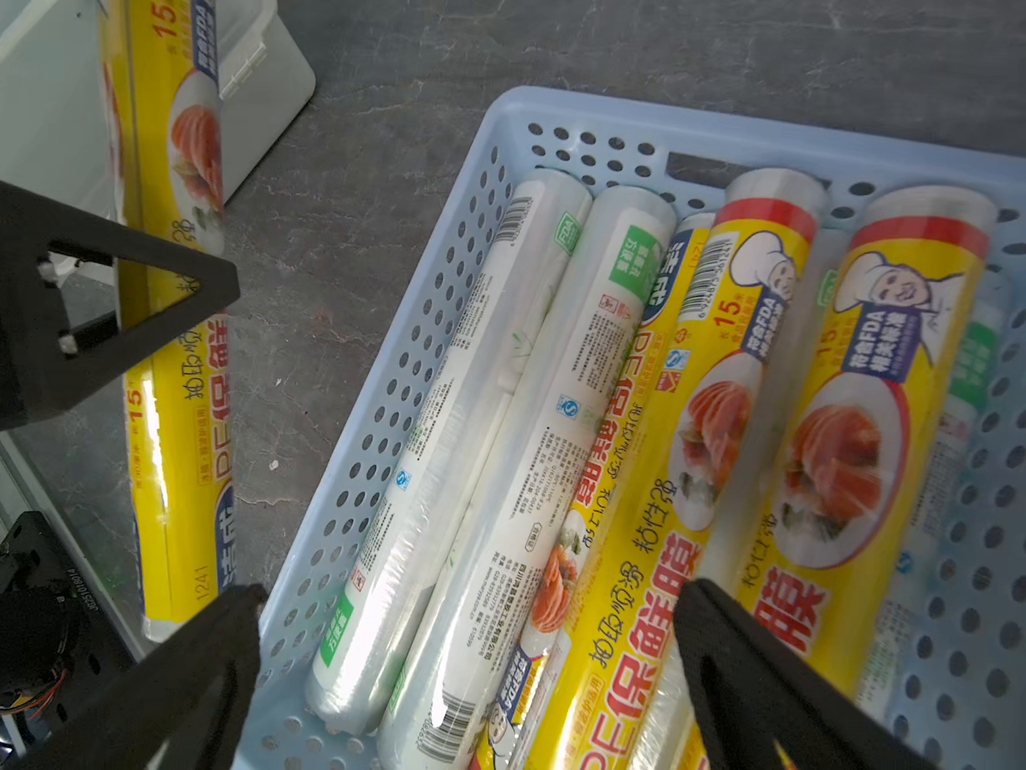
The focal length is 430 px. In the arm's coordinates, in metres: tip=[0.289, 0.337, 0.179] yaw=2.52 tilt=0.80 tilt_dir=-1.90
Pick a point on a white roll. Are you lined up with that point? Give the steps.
White roll: at (531, 474)
Going straight down, the gripper lands at: (542, 563)
Offset right in the picture ≈ -0.002 m
Offset up in the picture ≈ 0.039 m
Picture right, in the arm's axes = (cos(yaw), sin(yaw)) = (cos(2.52), sin(2.52)) = (-0.813, 0.582)
Picture up, in the arm's axes = (-sin(yaw), cos(yaw)) = (-0.582, -0.813)
Move = offset right × picture right + offset up × picture up = -0.002 × (-0.813, 0.582) + 0.039 × (-0.582, -0.813) = (-0.021, -0.033) m
New position = tip + move = (0.289, 0.337) + (-0.021, -0.033) = (0.268, 0.304) m
Distance to move = √((-0.021)² + (-0.033)²) = 0.039 m
Lined up (within 0.02 m)? 0.039 ≥ 0.02, so no
